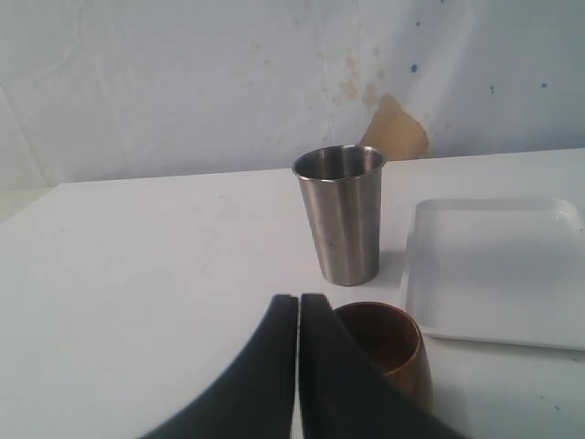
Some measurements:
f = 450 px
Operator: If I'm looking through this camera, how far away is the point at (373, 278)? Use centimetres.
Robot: 43.8 centimetres
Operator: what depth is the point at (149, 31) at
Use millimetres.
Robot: 718 millimetres
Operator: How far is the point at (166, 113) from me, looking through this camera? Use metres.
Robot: 0.782 metres
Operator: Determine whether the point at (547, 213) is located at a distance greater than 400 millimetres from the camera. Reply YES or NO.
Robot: YES
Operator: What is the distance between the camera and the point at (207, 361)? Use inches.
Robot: 14.5 inches
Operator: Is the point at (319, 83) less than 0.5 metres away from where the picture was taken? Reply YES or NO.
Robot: NO
